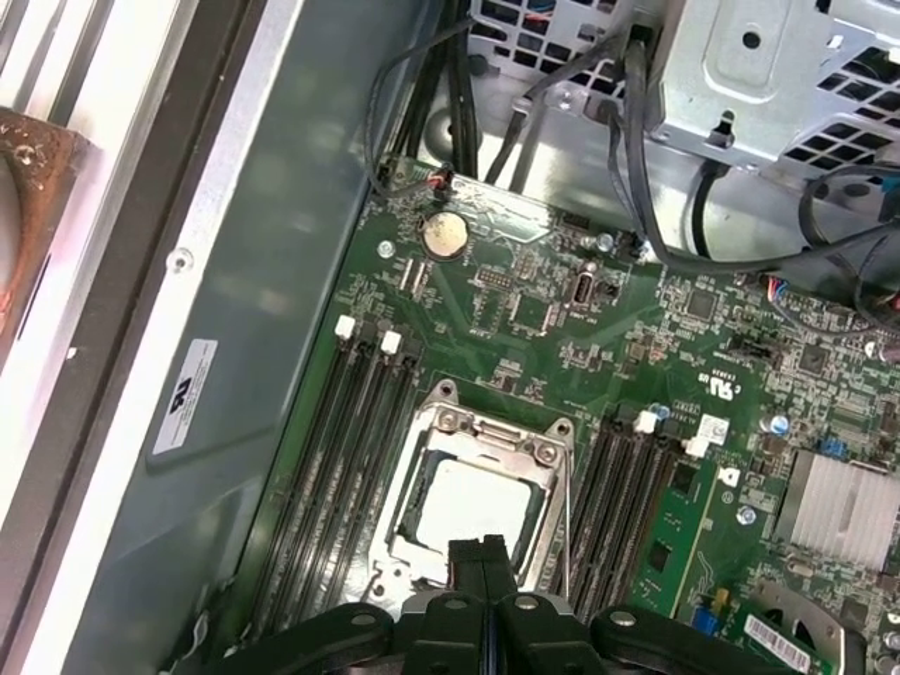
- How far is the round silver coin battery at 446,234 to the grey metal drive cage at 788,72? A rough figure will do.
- 14 cm.
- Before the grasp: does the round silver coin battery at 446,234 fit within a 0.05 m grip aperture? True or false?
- True.
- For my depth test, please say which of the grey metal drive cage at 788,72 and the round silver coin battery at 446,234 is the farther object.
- The round silver coin battery.
